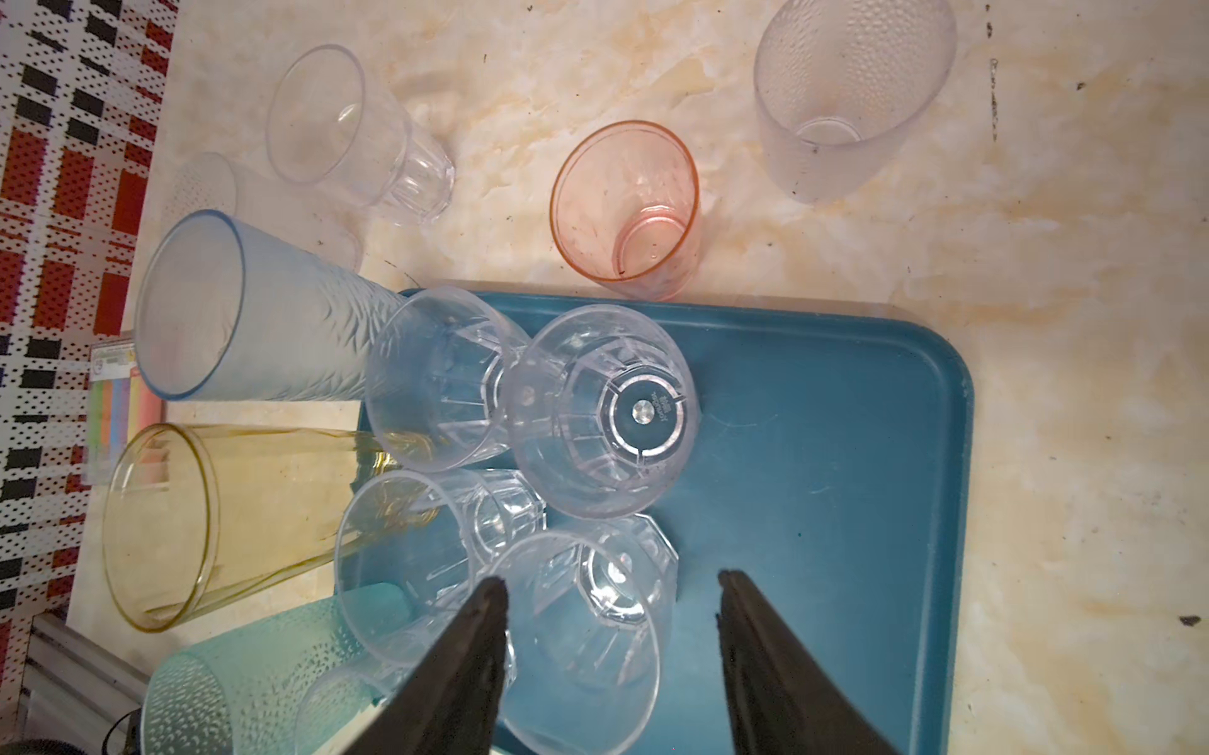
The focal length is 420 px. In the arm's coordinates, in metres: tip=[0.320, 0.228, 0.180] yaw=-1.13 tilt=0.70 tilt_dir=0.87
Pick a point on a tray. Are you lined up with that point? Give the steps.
Tray: pixel (816, 496)
Going straight down, the gripper lands at: (703, 512)
Gap right in the picture ≈ 0.060 m
Gap up in the picture ≈ 0.010 m
Picture right, in the arm's axes = (cos(yaw), sin(yaw)) = (cos(-1.13), sin(-1.13)) = (0.427, -0.904)
Picture up, in the arm's axes = (-sin(yaw), cos(yaw)) = (0.904, 0.427)
Move = gap right · picture right + gap up · picture up = 0.060 · (0.427, -0.904) + 0.010 · (0.904, 0.427) = (0.035, -0.050) m
Goal = tip + move = (0.320, 0.228) + (0.035, -0.050) = (0.355, 0.178) m
Length of the move = √(0.035² + (-0.050)²) = 0.061 m
Lined up (within 0.02 m)? 0.061 ≥ 0.02, so no
